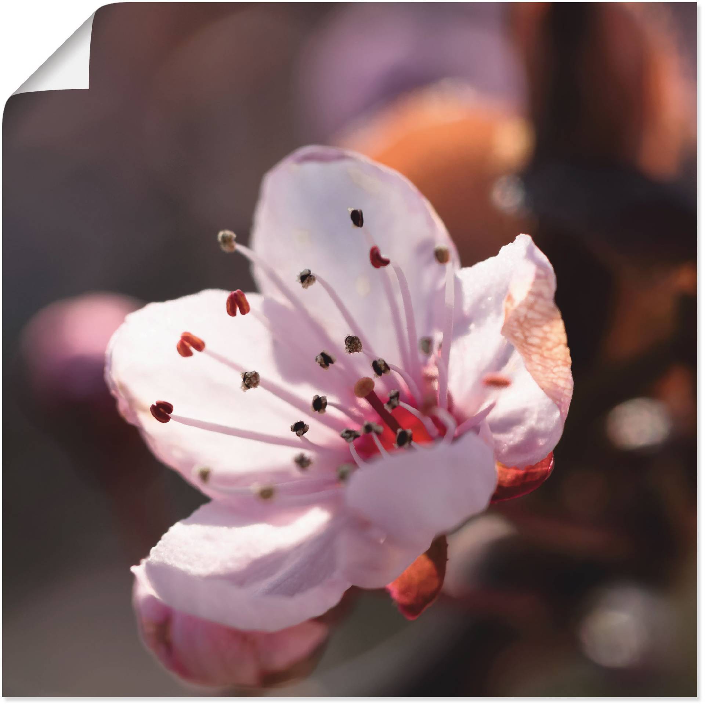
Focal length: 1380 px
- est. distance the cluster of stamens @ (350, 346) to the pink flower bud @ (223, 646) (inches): 0.6
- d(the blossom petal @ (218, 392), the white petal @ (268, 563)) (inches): 0.4
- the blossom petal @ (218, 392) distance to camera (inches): 2.5
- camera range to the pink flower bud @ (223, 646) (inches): 2.2
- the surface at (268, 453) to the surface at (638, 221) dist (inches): 0.9
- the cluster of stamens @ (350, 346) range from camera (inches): 2.4
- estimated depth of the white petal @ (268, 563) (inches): 2.3
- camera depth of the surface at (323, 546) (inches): 2.2
